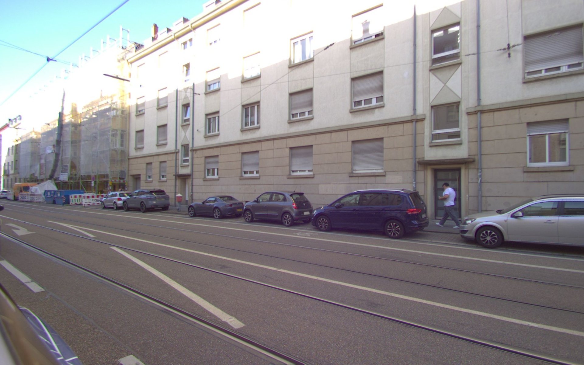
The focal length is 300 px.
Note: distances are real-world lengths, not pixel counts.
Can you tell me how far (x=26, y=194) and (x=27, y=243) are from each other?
137 feet

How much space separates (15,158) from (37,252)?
74.9 m

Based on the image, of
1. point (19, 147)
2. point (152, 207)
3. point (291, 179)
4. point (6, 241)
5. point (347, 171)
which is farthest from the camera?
point (19, 147)

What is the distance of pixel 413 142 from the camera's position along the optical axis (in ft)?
45.2

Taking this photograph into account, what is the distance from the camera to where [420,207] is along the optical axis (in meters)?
10.2

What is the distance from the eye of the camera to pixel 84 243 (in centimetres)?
833

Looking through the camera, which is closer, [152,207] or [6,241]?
[6,241]

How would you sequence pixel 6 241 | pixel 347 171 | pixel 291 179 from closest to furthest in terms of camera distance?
pixel 6 241
pixel 347 171
pixel 291 179

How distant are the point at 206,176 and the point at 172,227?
11.2m

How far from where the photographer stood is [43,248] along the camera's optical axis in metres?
7.62

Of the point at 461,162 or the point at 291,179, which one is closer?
the point at 461,162

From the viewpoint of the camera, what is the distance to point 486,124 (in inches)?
474

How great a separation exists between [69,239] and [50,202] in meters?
32.0

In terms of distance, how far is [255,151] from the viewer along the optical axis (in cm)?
2001

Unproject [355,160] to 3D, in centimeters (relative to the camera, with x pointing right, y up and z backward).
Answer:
(350, 104, -1571)

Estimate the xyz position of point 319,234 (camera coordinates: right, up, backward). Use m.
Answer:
(1.17, -1.88, -11.20)

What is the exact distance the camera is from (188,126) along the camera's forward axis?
2487 cm

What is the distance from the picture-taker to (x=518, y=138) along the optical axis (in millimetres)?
11415

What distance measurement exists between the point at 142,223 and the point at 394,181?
11.8m

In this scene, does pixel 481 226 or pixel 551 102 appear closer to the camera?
pixel 481 226

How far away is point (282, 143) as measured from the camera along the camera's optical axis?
18.5 metres

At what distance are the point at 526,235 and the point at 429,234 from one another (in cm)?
312

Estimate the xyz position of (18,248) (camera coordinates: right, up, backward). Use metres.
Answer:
(-6.69, -1.63, -7.55)
